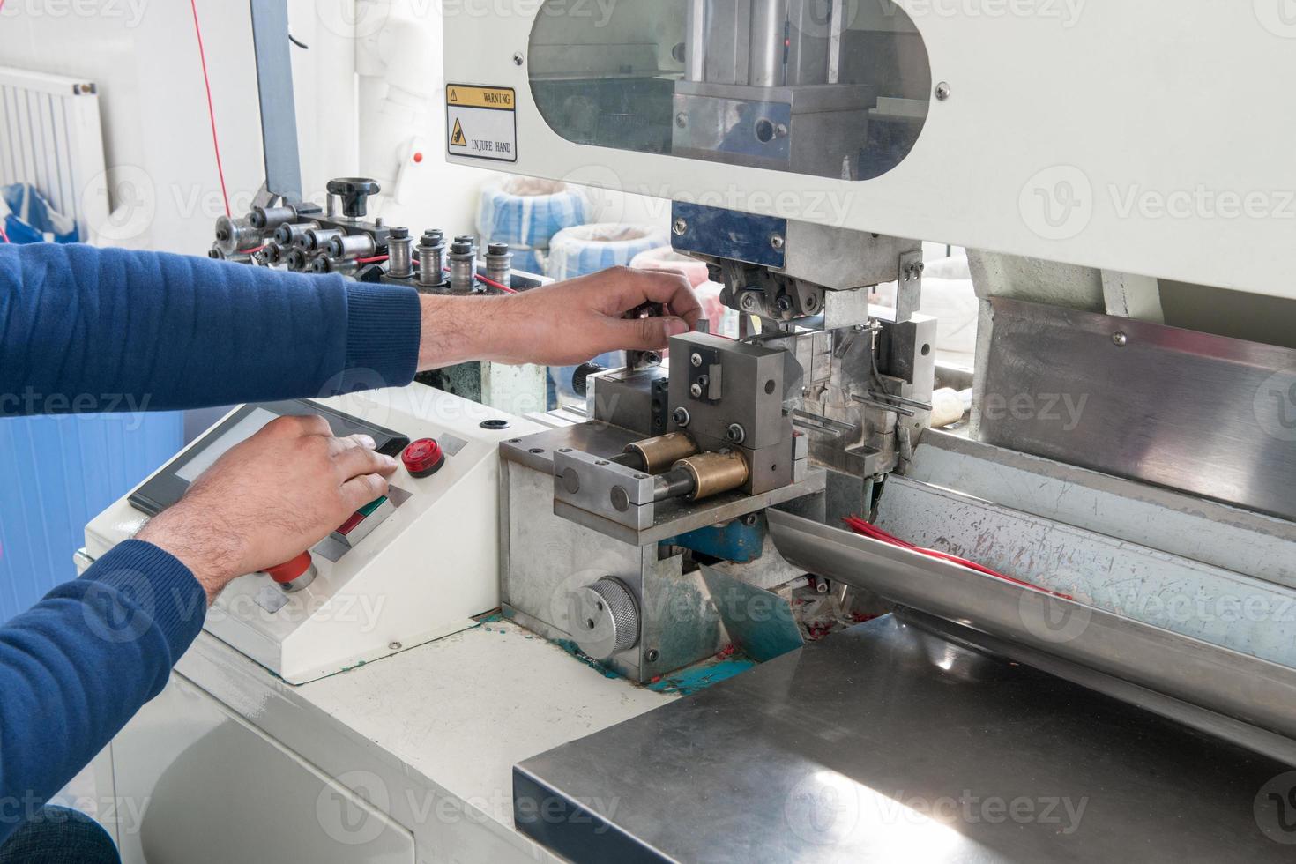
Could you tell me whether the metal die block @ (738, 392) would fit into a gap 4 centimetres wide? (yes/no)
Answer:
no
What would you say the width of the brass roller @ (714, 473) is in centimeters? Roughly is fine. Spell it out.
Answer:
three centimetres
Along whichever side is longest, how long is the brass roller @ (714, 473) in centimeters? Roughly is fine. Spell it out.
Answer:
five centimetres
